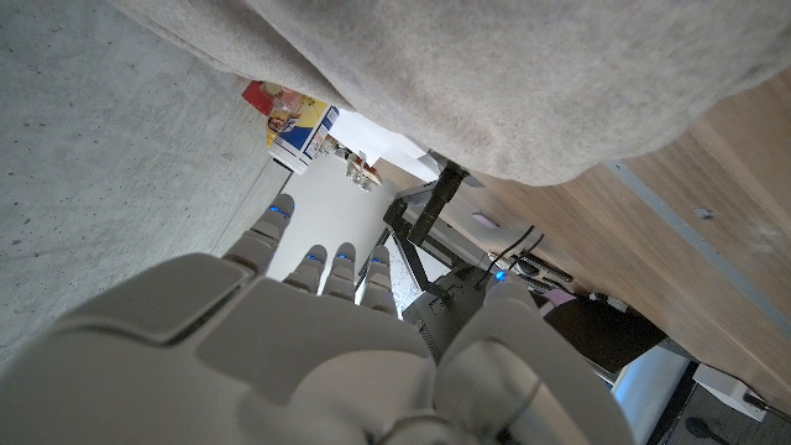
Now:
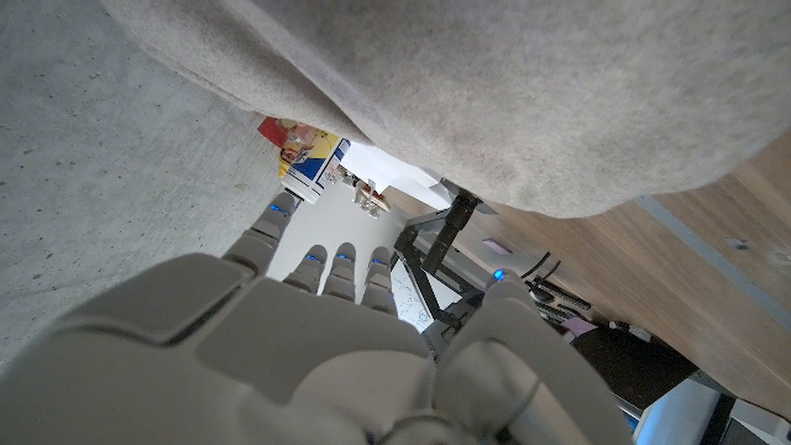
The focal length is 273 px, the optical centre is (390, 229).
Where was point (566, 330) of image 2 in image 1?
[546, 301]
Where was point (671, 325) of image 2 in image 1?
[644, 295]
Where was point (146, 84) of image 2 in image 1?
[116, 41]
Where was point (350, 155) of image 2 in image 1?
[338, 124]
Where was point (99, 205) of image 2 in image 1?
[76, 171]
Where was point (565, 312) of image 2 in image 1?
[549, 284]
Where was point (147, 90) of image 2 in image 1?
[118, 48]
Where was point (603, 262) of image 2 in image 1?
[583, 234]
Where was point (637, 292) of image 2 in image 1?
[613, 263]
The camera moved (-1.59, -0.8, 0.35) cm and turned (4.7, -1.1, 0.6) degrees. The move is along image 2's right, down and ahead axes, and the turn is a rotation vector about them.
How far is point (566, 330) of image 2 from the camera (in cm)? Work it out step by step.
Match in image 1: (546, 301)
Lens distortion: small
With the camera's turn undone = (546, 301) rotated by (-4.7, 1.1, -0.6) degrees = (558, 325)
Shift in x = 558 - 566 = -8 px, too small to triangulate
Estimated depth ≈ 63.9 cm
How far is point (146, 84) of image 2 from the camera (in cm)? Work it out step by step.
Match in image 1: (116, 41)
Lens distortion: small, but non-square pixels can throw off triangulation
Estimated depth ≈ 39.0 cm
